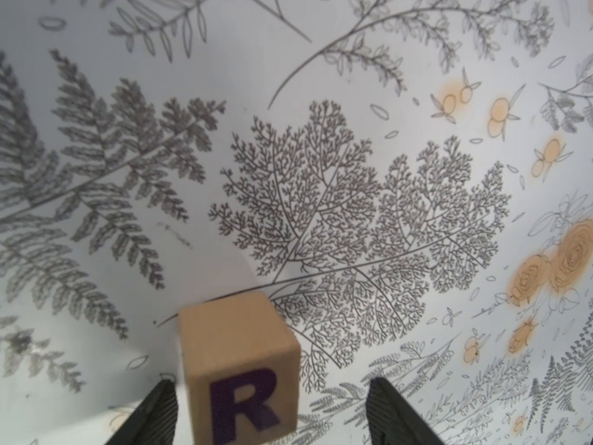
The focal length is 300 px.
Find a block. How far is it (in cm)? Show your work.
Location: (239, 341)
Edge pixels: (186, 384), (298, 369)
Size in pixels = √((298 − 186)² + (384 − 369)²) = 113 px
True size ≈ 2.9 cm
Distance = focal length × true size / size in pixels = 300 × 2.9 / 113 = 7.7 cm
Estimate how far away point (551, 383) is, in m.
0.220
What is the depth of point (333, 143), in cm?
10.1
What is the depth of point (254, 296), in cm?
9.9
